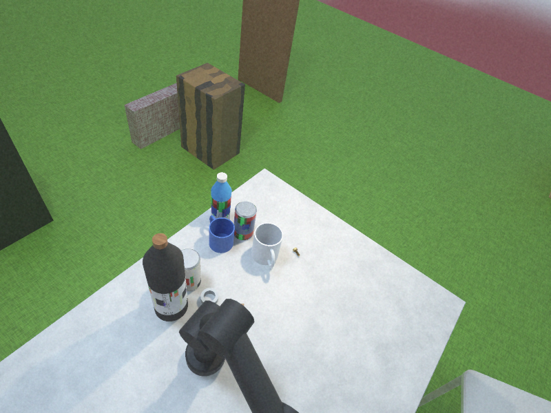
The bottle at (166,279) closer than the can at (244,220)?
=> yes
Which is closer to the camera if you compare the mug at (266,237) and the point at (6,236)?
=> the mug at (266,237)
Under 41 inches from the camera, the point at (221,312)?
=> yes
